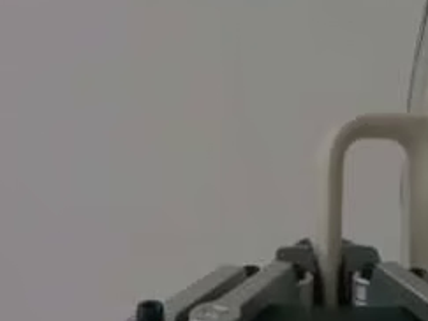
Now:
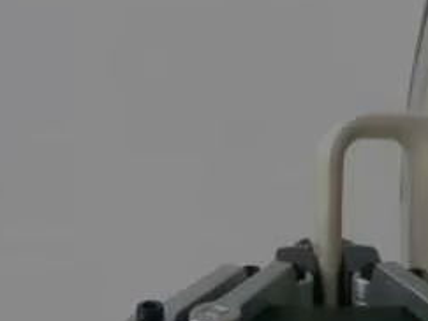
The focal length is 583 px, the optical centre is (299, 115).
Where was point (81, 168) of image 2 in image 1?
out of view
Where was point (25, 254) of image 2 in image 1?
out of view
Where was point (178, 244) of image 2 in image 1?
out of view
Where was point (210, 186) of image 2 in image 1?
out of view
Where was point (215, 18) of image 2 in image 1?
out of view
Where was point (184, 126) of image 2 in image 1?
out of view
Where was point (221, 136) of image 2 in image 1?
out of view
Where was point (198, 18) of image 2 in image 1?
out of view
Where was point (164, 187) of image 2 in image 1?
out of view
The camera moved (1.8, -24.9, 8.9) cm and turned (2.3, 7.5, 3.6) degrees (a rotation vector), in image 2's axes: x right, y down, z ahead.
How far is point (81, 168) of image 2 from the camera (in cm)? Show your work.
Same point in image 1: out of view, so can't triangulate
Estimated depth ≈ 48.6 cm
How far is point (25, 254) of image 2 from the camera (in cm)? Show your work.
Same point in image 1: out of view, so can't triangulate
Estimated depth ≈ 48.3 cm
